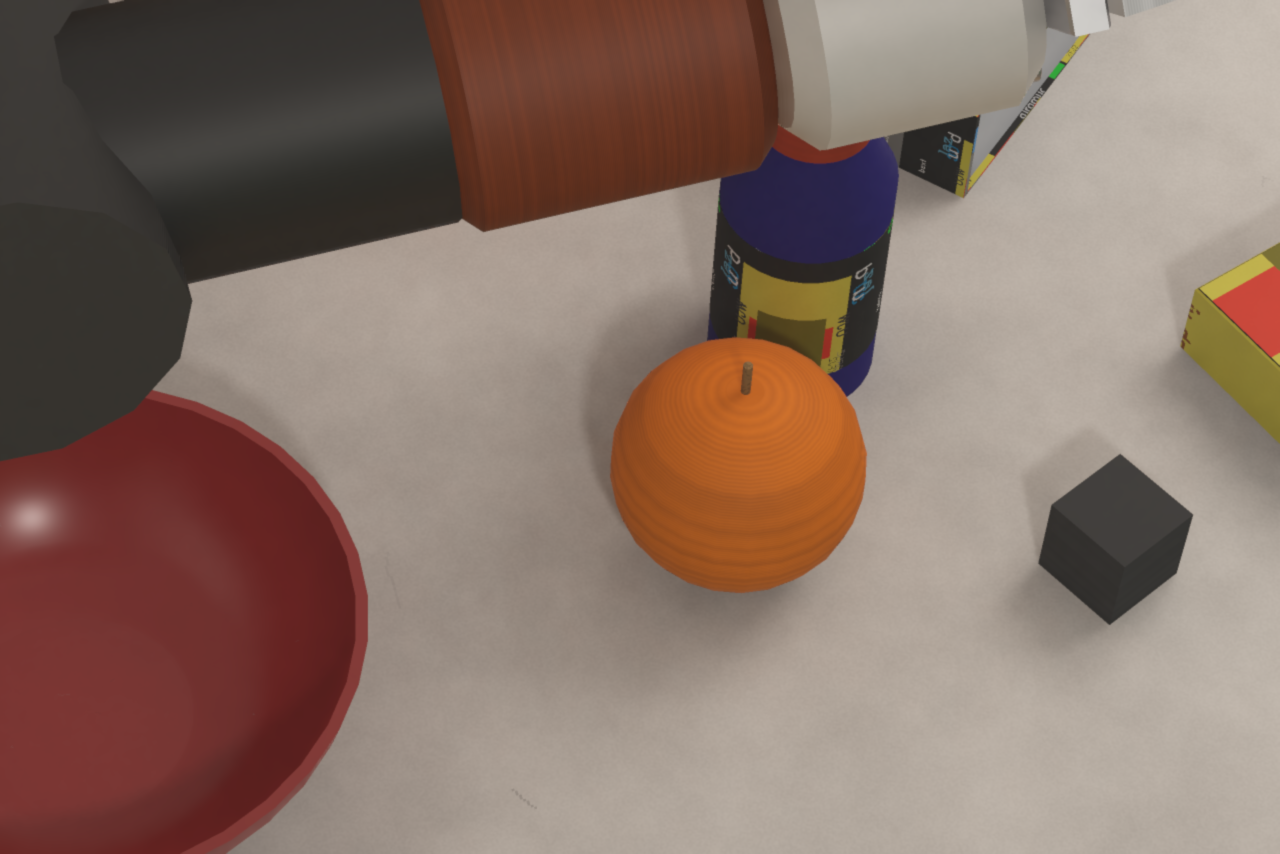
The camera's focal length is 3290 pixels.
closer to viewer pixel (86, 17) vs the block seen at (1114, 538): pixel (86, 17)
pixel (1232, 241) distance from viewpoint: 0.940 metres
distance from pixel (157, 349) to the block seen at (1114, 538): 0.414 metres
